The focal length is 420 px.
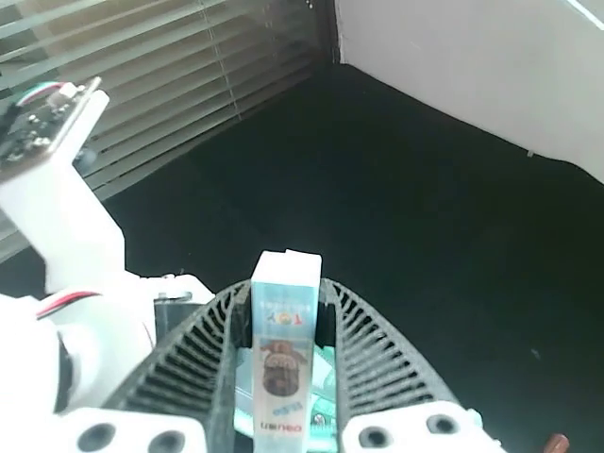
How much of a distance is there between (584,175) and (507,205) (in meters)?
0.116

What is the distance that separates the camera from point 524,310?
1.421 feet

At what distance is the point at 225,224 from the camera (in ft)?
1.886

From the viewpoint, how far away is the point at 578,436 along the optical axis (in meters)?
0.354

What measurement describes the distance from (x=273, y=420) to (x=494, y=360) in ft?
1.063

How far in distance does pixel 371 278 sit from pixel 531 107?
0.315 m

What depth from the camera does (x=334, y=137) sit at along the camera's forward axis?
2.233 ft

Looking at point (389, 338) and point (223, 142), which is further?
point (223, 142)

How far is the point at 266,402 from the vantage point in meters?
0.145

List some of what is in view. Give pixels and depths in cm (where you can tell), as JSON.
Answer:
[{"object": "teal pouch", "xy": [326, 401]}, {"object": "eraser", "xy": [281, 369], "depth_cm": 13.7}]

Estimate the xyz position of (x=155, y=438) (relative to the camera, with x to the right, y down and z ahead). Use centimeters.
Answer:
(-2.6, 3.4, 6.9)

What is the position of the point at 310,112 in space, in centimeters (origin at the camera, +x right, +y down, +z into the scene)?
(-0.8, -19.8, 73.9)

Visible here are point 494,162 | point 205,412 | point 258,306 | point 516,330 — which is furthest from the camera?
point 494,162

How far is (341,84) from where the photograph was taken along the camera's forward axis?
2.579 feet

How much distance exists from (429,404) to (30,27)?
0.675 meters

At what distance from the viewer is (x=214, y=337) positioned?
10.5cm

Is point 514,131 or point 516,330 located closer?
point 516,330

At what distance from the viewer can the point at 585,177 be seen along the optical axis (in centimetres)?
54.1
